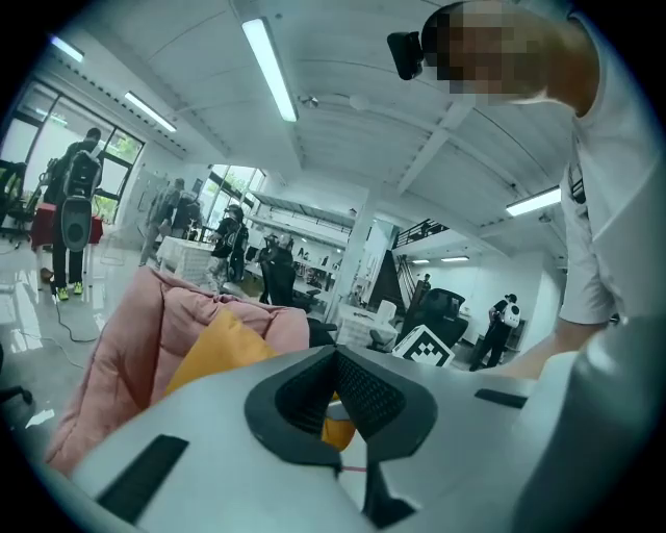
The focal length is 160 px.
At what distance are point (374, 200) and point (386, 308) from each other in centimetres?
197.8

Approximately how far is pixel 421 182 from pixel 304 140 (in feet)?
6.720

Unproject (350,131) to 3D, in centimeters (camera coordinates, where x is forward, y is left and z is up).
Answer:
(172.7, -22.8, 182.9)

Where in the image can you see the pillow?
[213,349]

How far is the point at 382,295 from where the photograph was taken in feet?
16.310

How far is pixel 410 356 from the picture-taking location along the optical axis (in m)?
0.185

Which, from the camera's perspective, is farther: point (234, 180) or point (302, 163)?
point (234, 180)

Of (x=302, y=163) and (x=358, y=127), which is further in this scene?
(x=302, y=163)

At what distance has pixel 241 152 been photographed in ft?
9.022

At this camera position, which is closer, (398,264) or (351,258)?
(351,258)

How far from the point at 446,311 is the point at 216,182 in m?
7.001

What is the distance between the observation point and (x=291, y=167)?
110.50 inches

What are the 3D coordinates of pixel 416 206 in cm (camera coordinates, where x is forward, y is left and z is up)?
(265.8, -157.6, 114.4)

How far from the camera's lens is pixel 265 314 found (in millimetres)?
521

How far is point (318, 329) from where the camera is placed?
110.4 centimetres

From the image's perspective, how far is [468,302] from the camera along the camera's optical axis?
11.127 feet

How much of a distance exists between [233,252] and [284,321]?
6.363 ft

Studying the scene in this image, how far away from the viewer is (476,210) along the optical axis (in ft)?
7.148

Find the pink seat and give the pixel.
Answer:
(114, 344)
